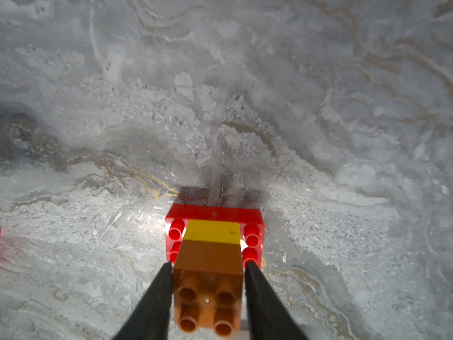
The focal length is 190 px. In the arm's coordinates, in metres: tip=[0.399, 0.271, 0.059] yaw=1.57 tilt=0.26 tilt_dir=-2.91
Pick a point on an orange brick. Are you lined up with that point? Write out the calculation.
Orange brick: pixel (208, 293)
Spot straight below the gripper: (212, 274)
Offset right in the picture ≈ -0.001 m
Offset up in the picture ≈ 0.001 m
Picture right, in the arm's axes = (cos(yaw), sin(yaw)) = (cos(1.57), sin(1.57)) = (0.001, 1.000)
Picture up, in the arm's axes = (-sin(yaw), cos(yaw)) = (-1.000, 0.001)
Move = offset right × picture right + offset up × picture up = -0.001 × (0.001, 1.000) + 0.001 × (-1.000, 0.001) = (-0.001, -0.001) m
New position = tip + move = (0.399, 0.271) + (-0.001, -0.001) = (0.398, 0.270) m
Distance to move = √((-0.001)² + (-0.001)²) = 0.001 m
Lined up (within 0.02 m)? 0.001 < 0.02, so yes
